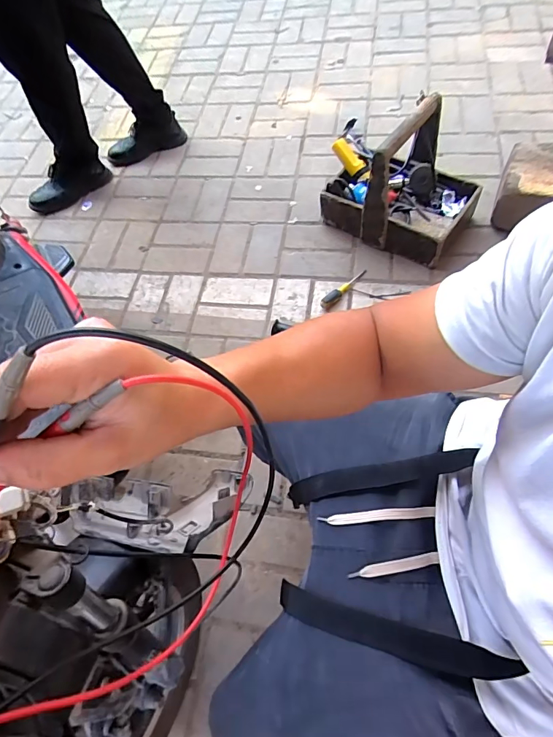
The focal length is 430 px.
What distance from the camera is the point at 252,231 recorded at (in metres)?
1.229

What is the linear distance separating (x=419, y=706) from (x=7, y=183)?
1.741m

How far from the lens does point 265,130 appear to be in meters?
1.487

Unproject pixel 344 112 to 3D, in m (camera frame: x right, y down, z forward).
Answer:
(0.239, -0.898, 1.489)

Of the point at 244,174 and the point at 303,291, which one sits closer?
the point at 303,291

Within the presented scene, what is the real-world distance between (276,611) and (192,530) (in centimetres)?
34.4

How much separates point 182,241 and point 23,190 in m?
0.624

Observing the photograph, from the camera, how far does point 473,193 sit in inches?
42.25

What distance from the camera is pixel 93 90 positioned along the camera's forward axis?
1.553 m

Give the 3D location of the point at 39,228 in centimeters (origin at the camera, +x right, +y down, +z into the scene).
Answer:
(-73.2, -43.3, 131.1)

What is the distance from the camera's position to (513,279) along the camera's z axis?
0.278 meters

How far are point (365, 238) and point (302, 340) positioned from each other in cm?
90.0

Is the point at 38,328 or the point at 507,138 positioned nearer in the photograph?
the point at 38,328

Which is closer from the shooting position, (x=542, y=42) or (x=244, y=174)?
(x=244, y=174)

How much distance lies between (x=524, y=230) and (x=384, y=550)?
0.367 meters

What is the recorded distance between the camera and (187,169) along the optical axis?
4.617ft

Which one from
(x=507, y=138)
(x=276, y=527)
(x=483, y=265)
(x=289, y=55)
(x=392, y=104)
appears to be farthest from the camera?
(x=289, y=55)

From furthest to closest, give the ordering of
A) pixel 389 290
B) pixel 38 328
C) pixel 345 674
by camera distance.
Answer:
pixel 389 290
pixel 38 328
pixel 345 674

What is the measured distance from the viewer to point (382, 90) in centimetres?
154.0

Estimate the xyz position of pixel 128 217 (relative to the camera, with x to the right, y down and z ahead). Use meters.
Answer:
(-0.450, -0.461, 1.296)

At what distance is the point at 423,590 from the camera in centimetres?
46.2

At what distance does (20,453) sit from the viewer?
183mm

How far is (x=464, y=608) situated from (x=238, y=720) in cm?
29.1
